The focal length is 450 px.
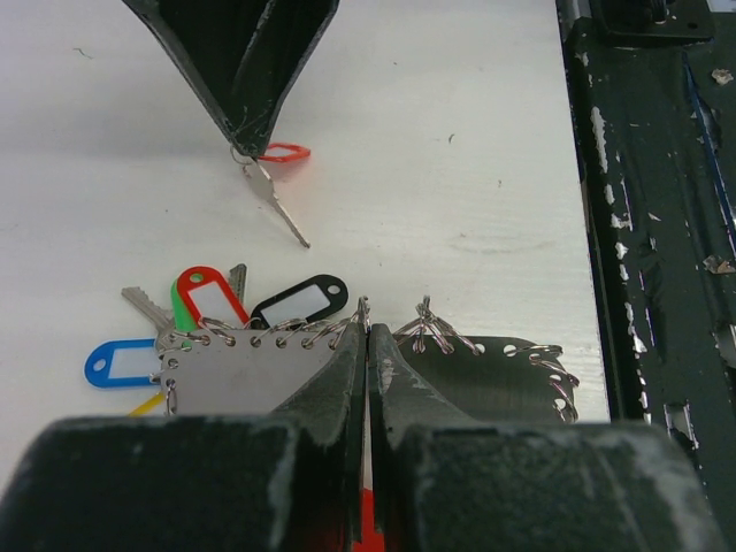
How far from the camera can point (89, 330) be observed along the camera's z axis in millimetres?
212

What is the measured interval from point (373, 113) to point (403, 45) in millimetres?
60

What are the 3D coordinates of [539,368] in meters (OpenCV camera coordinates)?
(0.052, 0.030, 0.142)

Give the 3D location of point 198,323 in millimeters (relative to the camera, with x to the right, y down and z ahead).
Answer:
(-80, 22, 204)

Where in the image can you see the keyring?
[214, 294]

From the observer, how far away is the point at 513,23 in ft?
0.970

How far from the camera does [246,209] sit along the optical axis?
0.780ft

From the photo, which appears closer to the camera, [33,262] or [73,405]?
[73,405]

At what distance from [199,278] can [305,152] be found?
3.57 inches

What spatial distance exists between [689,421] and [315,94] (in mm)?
255

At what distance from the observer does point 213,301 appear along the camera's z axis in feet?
0.691

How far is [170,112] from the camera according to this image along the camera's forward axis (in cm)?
26.5

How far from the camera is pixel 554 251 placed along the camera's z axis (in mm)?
228

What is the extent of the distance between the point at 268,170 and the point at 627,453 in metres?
0.240

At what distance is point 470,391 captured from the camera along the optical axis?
0.144m

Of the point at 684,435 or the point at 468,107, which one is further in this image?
the point at 468,107

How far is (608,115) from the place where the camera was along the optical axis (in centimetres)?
26.1

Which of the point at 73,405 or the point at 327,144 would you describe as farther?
the point at 327,144

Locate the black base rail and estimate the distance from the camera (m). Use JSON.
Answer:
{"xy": [656, 230], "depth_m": 0.230}
